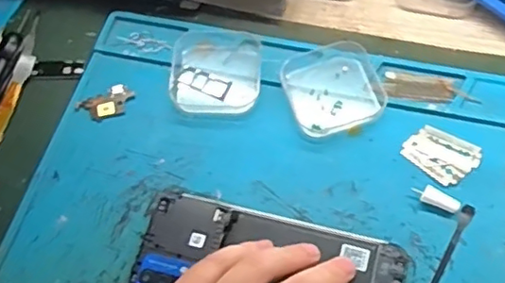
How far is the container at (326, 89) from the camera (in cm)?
42.1
